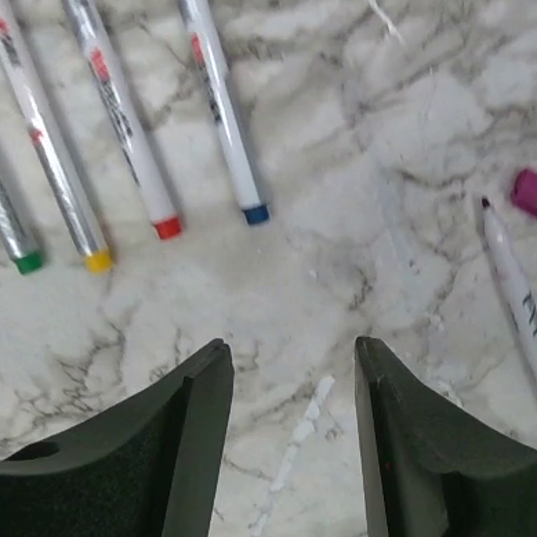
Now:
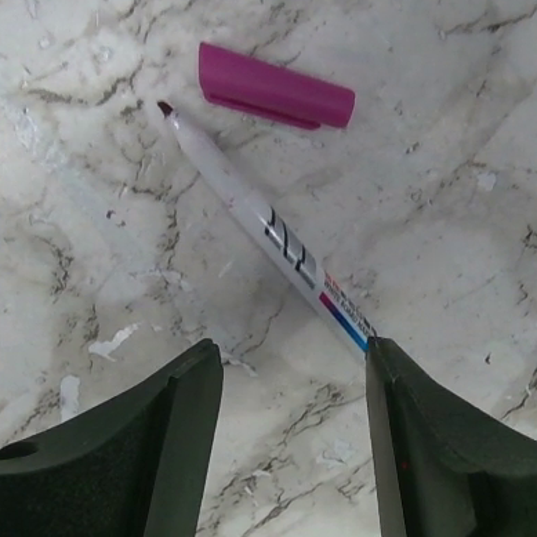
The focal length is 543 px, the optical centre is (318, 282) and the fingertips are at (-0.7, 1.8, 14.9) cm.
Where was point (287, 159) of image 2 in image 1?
out of view
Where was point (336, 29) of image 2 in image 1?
out of view
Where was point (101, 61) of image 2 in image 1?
[450, 162]
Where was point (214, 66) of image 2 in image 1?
[531, 185]
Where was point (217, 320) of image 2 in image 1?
[452, 359]
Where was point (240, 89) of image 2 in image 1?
out of view
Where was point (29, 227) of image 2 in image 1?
[354, 259]
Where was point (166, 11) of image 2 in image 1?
[504, 142]
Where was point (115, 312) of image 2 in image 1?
[384, 335]
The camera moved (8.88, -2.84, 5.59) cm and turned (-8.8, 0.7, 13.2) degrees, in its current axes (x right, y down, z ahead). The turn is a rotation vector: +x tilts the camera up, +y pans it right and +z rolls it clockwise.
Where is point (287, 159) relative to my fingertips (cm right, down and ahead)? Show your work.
In image 1: out of view, so can't triangulate
Estimated depth ≈ 15.7 cm
Right of the camera = (x - centre x) * depth / focal length = (287 - 318) * 15.7 / 543 = -0.9 cm
Down from the camera = (y - centre y) * depth / focal length = (159 - 282) * 15.7 / 543 = -3.6 cm
From the fingertips = (right, down, depth) - fingertips = (-0.9, -3.6, 15.7) - (-0.7, 1.8, 14.9) = (-0.2, -5.4, 0.8) cm
Between the fingers? no
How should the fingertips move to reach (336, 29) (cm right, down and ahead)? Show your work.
In image 1: out of view, so can't triangulate
Estimated depth ≈ 14.4 cm
Right of the camera = (x - centre x) * depth / focal length = (336 - 318) * 14.4 / 543 = 0.5 cm
Down from the camera = (y - centre y) * depth / focal length = (29 - 282) * 14.4 / 543 = -6.7 cm
From the fingertips = (right, down, depth) - fingertips = (0.5, -6.7, 14.4) - (-0.7, 1.8, 14.9) = (1.2, -8.5, -0.5) cm
Between the fingers? no
